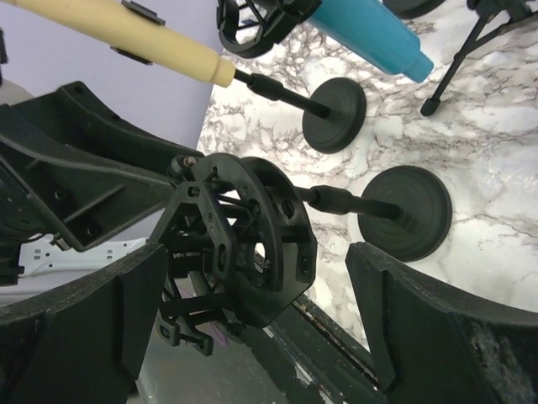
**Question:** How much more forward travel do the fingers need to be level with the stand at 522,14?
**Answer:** About 23.2 cm.

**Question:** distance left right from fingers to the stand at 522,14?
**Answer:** 23.0 cm right.

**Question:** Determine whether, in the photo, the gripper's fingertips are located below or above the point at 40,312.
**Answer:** Above.

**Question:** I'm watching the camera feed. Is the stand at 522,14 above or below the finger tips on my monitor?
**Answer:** Above.

